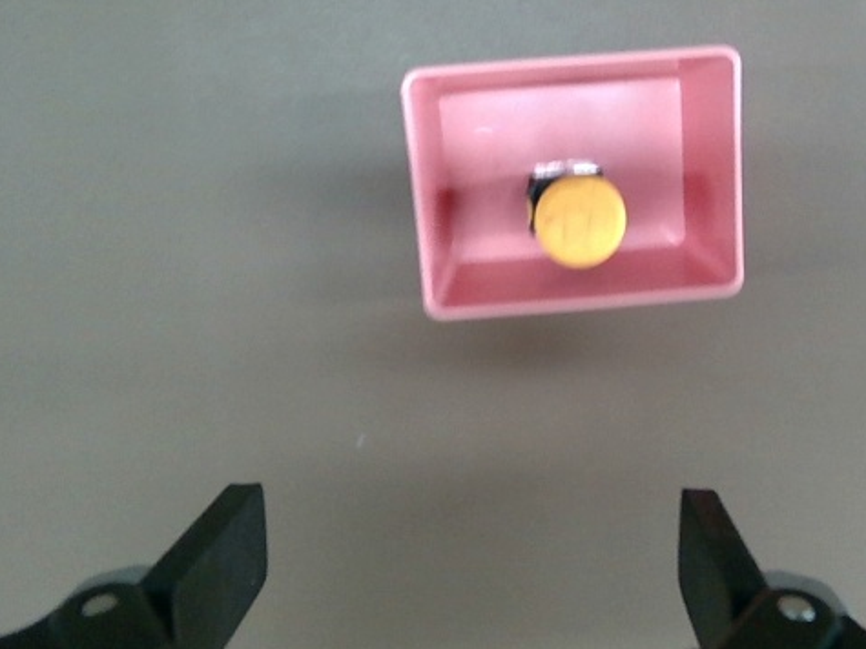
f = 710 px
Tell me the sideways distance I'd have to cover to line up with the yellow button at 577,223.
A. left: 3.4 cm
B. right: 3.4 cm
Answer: B
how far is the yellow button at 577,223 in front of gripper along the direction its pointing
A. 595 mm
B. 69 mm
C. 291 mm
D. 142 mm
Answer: D
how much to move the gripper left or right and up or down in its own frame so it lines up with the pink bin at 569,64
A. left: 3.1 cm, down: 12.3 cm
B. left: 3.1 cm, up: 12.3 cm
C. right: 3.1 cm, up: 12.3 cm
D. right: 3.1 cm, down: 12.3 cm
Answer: C
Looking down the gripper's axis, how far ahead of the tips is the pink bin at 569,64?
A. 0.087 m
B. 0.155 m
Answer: B
